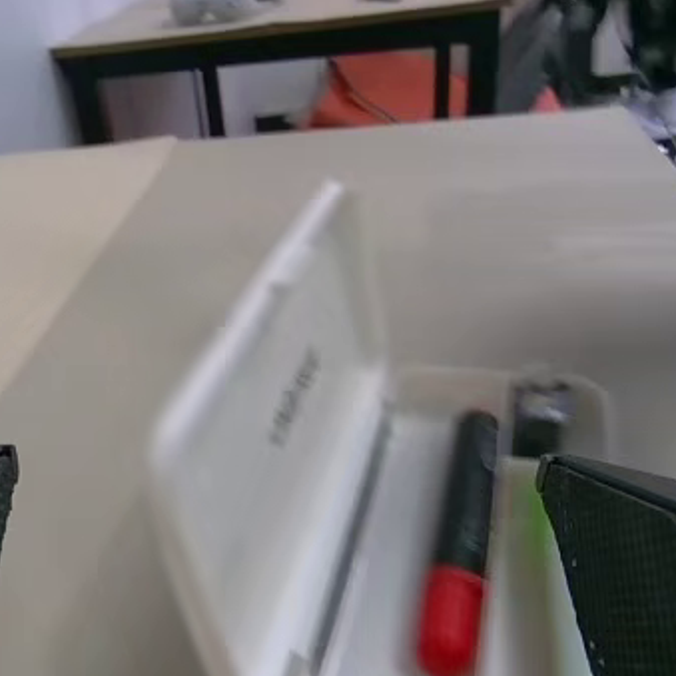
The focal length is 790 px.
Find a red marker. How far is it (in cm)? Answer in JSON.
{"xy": [453, 583], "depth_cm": 23.8}
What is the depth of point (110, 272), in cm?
53.5
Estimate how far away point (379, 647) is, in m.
0.240
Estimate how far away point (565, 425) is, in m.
0.307
